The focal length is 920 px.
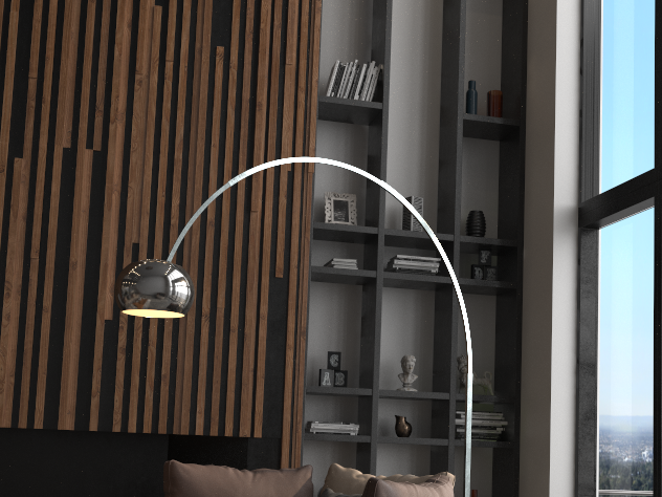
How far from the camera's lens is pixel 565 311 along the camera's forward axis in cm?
558

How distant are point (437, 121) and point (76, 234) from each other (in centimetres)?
262

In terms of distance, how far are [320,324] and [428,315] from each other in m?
0.76

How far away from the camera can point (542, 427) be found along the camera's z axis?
5.53m

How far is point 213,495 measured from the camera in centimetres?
411

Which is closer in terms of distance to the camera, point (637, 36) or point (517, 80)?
point (637, 36)

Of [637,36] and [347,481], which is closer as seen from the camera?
[347,481]

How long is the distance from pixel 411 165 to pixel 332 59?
0.89 m

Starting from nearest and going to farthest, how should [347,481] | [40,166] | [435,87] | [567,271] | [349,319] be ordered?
1. [347,481]
2. [40,166]
3. [567,271]
4. [349,319]
5. [435,87]

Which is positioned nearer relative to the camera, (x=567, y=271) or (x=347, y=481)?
(x=347, y=481)

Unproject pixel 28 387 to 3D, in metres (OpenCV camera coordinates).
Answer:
(-1.68, 0.77, 5.03)

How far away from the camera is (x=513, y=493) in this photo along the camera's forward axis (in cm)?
573

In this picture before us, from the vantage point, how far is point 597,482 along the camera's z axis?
5.34 m

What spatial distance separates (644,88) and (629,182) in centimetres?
57

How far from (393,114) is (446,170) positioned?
21.5 inches

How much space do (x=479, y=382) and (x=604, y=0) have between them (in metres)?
2.53

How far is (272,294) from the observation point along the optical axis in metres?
5.47

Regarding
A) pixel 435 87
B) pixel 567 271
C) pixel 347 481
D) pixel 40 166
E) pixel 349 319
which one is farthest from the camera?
pixel 435 87

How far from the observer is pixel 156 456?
18.2 feet

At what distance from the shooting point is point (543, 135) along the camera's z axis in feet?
19.5

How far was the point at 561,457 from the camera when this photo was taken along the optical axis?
5.40 metres

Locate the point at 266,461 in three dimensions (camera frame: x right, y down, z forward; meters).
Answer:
(-0.38, 1.25, 5.29)

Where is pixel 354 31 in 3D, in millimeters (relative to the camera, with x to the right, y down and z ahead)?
(160, -1463, 6439)
